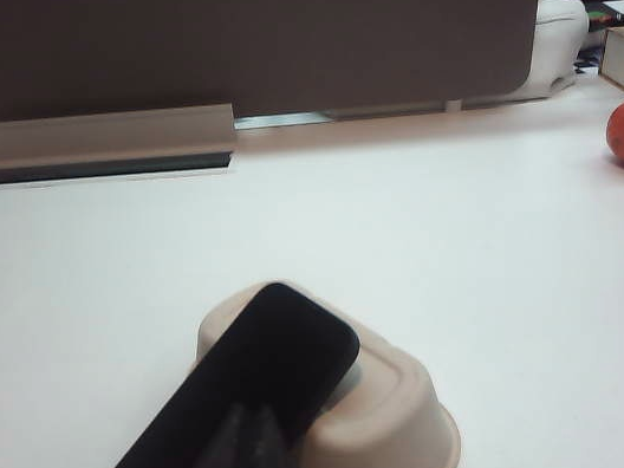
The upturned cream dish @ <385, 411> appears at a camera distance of 0.283 meters.
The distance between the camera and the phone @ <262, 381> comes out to 0.293 meters.
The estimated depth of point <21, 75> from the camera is 0.760 meters.
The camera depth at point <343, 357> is 0.285 meters.
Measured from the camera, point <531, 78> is 0.813 meters away.
